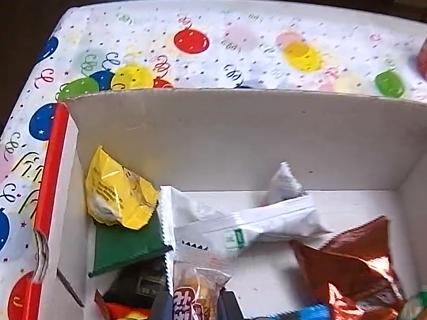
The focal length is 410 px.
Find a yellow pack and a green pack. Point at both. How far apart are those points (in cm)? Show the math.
Yellow pack: at (117, 196), depth ≈ 27.0 cm
Green pack: at (128, 245), depth ≈ 25.9 cm
Gap across the image ≈ 3.3 cm
Depth gap = 27.0 - 25.9 = 1.1 cm
Straight-line distance = sqrt(gap across the image^2 + depth gap^2) = sqrt(3.3^2 + 1.1^2) = 3.5 cm
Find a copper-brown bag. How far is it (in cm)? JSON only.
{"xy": [352, 273], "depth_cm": 25.9}
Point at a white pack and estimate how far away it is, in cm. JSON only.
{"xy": [253, 223], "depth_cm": 25.5}
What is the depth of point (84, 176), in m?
0.30
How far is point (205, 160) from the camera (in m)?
0.30
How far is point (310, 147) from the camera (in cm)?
29.2
